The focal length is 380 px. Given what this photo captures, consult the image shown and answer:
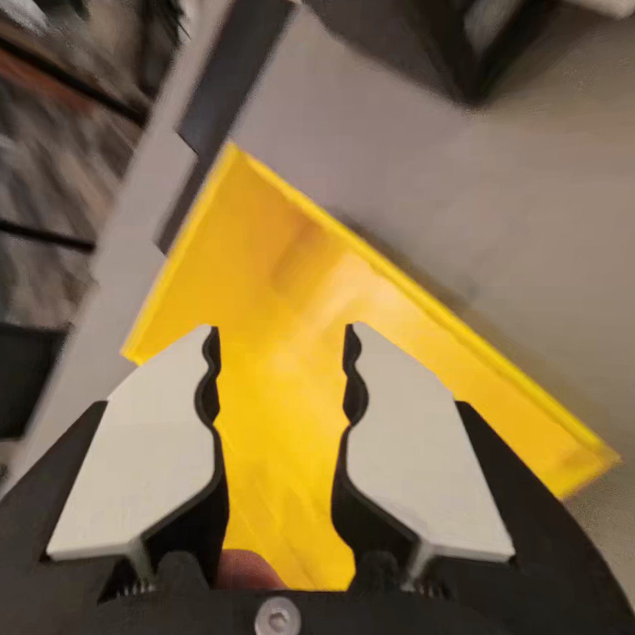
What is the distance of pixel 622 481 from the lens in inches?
8.63

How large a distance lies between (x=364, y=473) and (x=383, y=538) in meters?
0.01

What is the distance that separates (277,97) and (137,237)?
281 mm

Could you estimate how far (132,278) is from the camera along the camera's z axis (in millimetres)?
550

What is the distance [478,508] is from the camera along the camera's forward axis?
6.7 centimetres

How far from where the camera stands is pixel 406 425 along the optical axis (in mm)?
84

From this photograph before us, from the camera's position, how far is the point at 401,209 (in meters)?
0.32

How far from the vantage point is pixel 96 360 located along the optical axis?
60.2 centimetres

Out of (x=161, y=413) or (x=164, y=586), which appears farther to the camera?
(x=161, y=413)

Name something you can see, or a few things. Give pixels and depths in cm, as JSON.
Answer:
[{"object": "yellow box", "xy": [294, 277], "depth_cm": 36.7}]

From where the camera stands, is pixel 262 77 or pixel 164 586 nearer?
pixel 164 586

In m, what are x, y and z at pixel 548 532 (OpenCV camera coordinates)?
(0.038, 0.036, 0.064)

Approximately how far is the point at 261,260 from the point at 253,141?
0.15m

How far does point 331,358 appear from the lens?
1.089 ft

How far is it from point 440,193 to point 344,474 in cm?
27.3

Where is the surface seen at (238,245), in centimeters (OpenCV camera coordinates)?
(-7.1, -6.1, 34.1)

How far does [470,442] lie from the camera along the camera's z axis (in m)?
0.08
